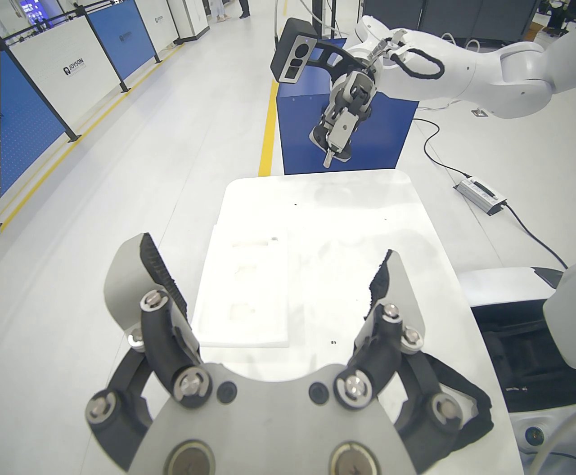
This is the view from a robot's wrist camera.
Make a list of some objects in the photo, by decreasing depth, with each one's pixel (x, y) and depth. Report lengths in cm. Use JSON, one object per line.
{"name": "white partition panel", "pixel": [196, 12], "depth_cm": 458.7}
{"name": "white partition panel", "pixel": [157, 19], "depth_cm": 395.1}
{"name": "blue partition panel", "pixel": [120, 27], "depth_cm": 309.2}
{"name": "white partition panel", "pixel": [67, 61], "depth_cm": 238.4}
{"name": "silver power adapter", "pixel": [476, 190], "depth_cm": 128.1}
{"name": "blue partition panel", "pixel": [378, 142], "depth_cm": 68.2}
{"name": "white foam tray", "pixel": [241, 302], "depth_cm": 46.5}

